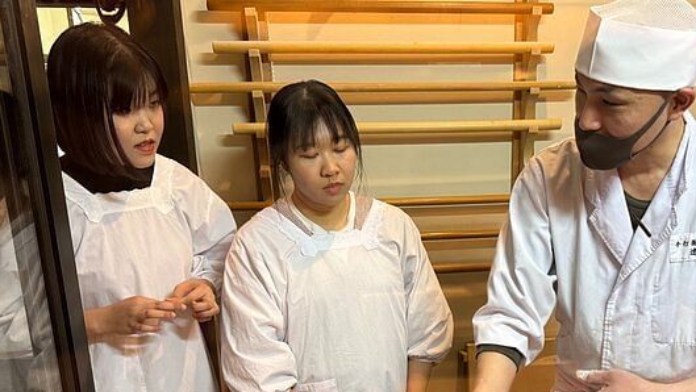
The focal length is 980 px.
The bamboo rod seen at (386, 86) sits 244 cm from the camera.
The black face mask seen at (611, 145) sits 156 cm from the camera.
